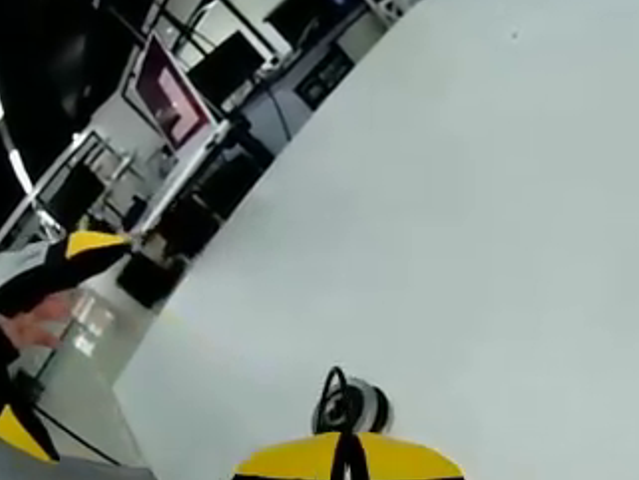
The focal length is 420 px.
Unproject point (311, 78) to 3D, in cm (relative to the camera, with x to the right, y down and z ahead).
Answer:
(-5.3, -88.7, 220.1)

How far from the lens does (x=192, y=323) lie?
0.506 m

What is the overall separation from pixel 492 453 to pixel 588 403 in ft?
0.149

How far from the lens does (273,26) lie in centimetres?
334.6

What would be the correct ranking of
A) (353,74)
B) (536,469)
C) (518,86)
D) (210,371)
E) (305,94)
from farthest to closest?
(305,94) > (353,74) > (210,371) > (518,86) > (536,469)

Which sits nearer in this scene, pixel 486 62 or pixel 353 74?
pixel 486 62

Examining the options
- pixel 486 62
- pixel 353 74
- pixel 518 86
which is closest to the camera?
pixel 518 86

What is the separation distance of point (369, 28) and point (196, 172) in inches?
77.74

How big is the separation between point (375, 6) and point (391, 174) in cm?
228.3

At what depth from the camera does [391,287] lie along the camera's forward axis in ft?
0.923

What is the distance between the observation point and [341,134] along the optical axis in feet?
1.985

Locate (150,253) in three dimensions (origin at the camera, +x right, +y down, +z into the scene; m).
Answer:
(-1.714, 0.149, 4.017)

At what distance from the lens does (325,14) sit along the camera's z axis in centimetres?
237.3

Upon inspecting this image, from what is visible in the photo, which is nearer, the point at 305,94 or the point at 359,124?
the point at 359,124

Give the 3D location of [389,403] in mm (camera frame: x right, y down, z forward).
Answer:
(36, 88, 213)

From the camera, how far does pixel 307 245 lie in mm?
423

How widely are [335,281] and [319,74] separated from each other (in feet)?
6.911

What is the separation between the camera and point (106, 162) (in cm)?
497.3

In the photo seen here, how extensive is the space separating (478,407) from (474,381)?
0.048 ft

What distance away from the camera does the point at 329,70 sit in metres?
2.236

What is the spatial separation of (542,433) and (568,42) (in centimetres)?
36.3

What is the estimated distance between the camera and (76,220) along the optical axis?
3427 mm

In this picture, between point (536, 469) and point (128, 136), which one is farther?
point (128, 136)
